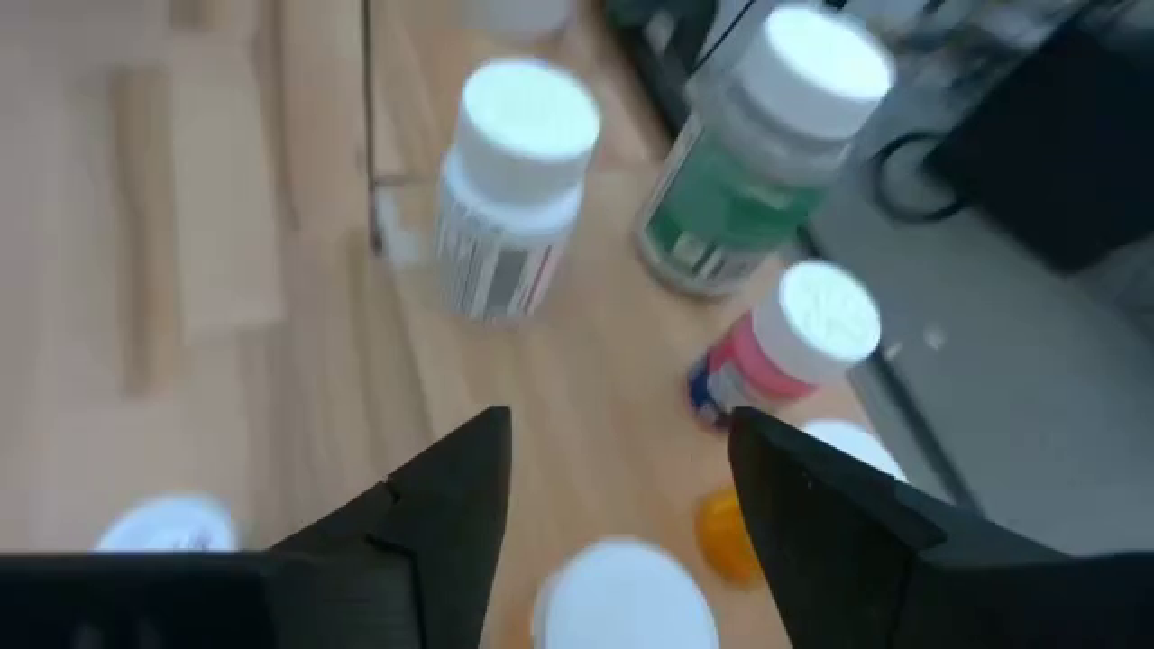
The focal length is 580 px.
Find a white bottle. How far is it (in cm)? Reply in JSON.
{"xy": [514, 164], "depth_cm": 17.1}
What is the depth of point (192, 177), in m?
0.293
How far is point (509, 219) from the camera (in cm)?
18.9
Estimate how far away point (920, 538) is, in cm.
6.0
